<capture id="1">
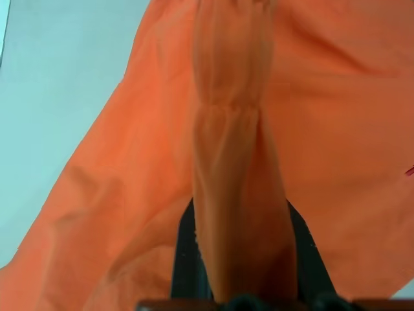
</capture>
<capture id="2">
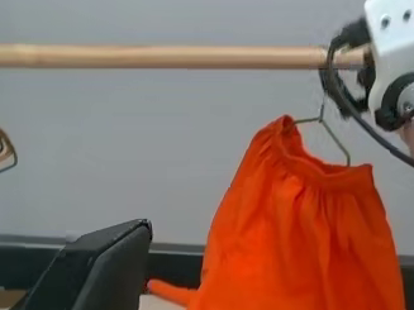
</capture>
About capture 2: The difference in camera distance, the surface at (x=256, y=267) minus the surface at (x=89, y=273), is 0.519m.
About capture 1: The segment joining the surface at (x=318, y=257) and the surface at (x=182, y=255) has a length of 0.036m.
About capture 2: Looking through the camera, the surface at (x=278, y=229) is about 0.586m away.
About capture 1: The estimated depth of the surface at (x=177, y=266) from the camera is 0.062m.
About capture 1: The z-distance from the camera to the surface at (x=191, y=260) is 0.064m.
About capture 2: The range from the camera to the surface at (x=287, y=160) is 0.578m.
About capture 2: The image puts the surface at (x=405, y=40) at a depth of 0.389m.
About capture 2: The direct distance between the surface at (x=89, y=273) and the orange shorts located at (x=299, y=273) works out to 0.523m.
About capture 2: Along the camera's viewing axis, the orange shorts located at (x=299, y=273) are 0.570m out.
